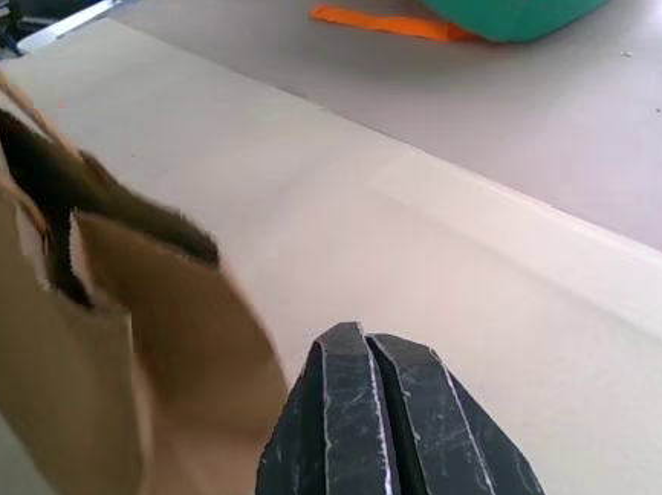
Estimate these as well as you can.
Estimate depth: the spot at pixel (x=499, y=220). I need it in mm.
360mm or so.
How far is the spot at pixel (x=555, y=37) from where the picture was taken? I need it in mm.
Roughly 493mm.
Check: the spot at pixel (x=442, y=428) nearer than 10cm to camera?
Yes
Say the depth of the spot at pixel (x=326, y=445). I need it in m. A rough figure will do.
0.06m, roughly.
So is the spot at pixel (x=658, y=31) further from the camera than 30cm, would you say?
Yes
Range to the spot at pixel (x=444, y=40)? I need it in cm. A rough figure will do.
It's 52cm away.
